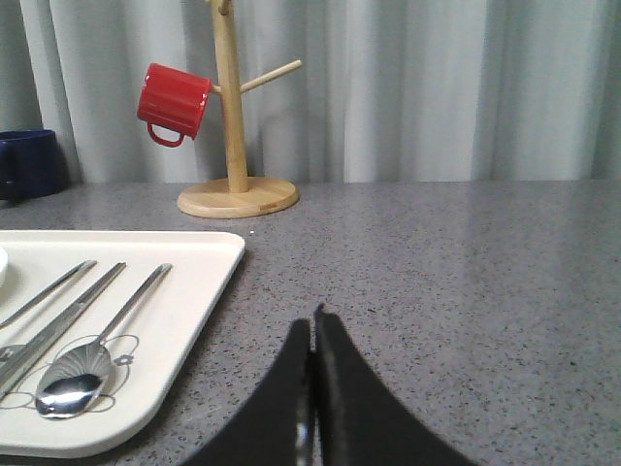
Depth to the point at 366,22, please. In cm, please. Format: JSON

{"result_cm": 60.0}

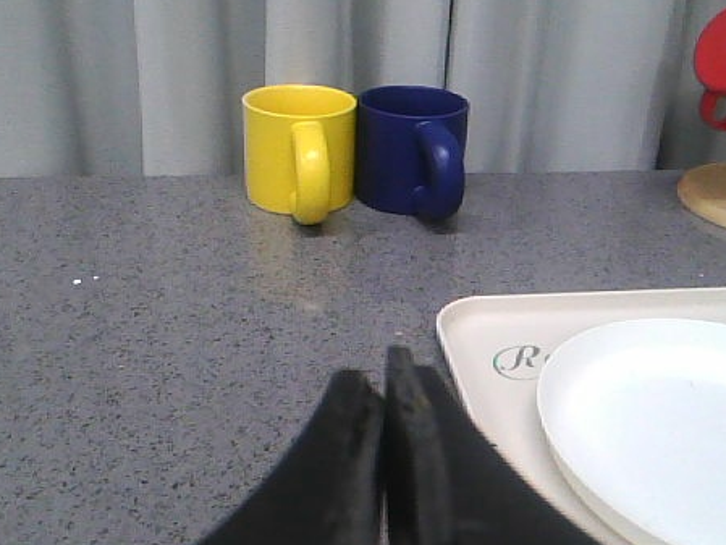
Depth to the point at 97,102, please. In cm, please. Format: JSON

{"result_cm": 67.5}

